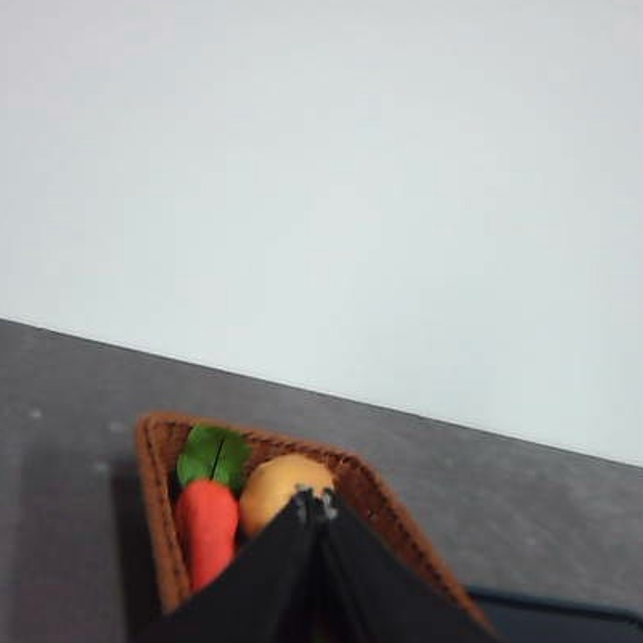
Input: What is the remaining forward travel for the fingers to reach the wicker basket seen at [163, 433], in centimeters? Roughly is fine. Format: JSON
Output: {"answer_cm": 35}
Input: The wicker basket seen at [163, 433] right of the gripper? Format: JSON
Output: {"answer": false}
